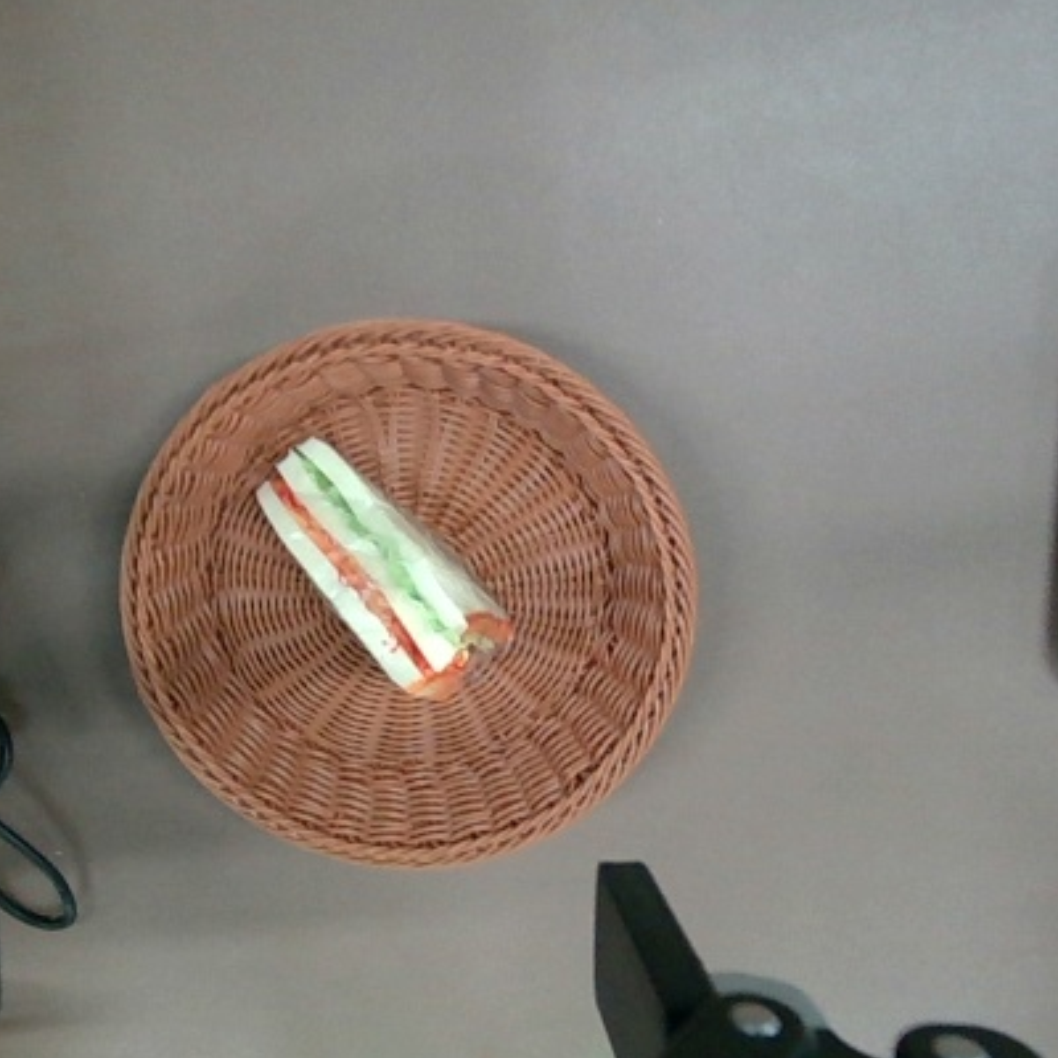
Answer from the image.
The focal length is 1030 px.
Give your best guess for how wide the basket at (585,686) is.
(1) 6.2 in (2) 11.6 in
2
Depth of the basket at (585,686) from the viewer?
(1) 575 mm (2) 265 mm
1
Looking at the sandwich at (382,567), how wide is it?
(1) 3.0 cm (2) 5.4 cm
2
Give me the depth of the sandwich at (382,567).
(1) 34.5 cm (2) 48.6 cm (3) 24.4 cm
2
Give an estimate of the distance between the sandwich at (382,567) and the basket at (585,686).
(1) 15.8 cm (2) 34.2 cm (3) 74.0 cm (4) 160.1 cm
1
